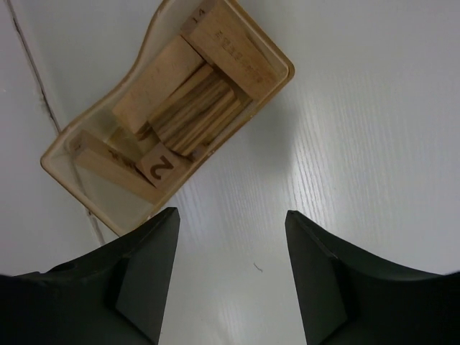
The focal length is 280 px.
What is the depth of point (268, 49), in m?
0.160
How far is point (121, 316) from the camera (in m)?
0.076
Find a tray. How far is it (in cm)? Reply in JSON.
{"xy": [115, 209], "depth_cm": 20.1}
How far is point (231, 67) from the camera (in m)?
0.176
